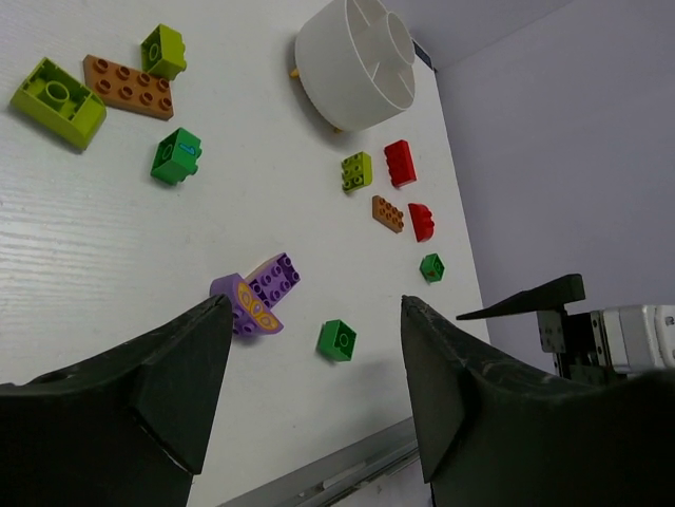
fingertips to the green brick at pixel (x=335, y=338), forward component along the gripper's axis only in mm? Leave out the unit.
Answer: 123
Tell me whether the orange lego at pixel (x=124, y=89) is left or right of the end effector.
Answer: left
Determine if the yellow-green lego at pixel (x=53, y=97) is positioned left of the end effector.
Answer: yes
